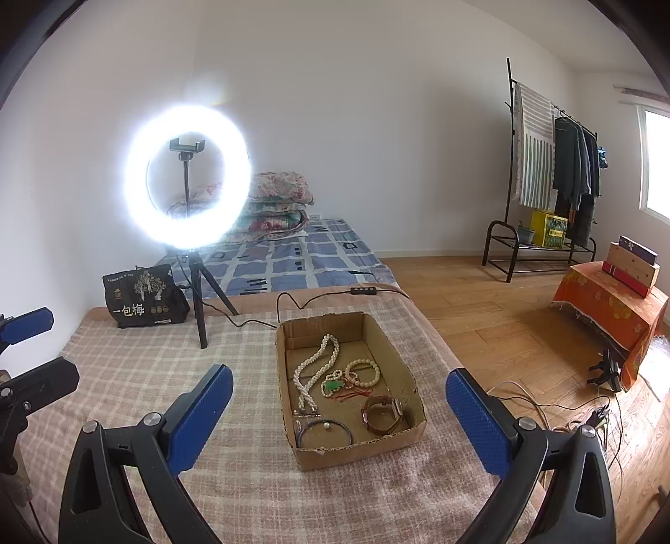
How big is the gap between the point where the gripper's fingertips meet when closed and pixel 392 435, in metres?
0.180

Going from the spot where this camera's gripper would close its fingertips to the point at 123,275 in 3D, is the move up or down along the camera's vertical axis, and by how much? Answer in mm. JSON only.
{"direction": "up", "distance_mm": 75}

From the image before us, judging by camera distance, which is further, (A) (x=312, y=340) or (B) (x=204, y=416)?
(A) (x=312, y=340)

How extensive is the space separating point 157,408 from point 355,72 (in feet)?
6.344

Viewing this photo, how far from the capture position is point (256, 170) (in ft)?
4.848

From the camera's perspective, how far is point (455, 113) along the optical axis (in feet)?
4.692

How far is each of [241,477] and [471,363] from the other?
89.7 centimetres

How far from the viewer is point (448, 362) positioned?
0.428 m

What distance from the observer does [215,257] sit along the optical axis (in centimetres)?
101.0

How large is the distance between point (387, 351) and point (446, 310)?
0.948 m

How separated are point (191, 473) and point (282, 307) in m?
0.438

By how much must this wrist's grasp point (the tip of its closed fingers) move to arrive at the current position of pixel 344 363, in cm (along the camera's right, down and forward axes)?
(1.2, 9.0, 31.1)

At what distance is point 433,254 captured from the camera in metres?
1.953

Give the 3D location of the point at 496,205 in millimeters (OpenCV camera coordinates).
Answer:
(1360, -730, 1817)

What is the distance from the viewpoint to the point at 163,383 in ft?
1.226

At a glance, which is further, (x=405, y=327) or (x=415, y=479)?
(x=405, y=327)

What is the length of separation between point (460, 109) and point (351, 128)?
0.890 m

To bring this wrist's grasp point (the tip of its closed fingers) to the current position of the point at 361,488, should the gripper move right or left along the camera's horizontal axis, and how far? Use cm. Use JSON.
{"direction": "right", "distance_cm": 2.8}

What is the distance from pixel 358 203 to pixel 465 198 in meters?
0.882

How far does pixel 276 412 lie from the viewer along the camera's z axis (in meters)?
0.347

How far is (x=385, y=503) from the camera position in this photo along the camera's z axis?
0.708 feet

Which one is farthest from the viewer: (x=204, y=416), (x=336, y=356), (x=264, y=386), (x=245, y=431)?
(x=336, y=356)

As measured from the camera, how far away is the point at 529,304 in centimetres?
124.5

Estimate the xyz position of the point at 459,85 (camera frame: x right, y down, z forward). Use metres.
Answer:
(0.924, -1.552, 1.319)

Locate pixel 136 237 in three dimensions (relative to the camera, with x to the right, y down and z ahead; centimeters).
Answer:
(-86.2, -23.0, 84.4)

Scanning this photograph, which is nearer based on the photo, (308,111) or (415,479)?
(415,479)

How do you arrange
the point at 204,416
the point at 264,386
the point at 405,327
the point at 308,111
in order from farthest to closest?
1. the point at 308,111
2. the point at 405,327
3. the point at 264,386
4. the point at 204,416
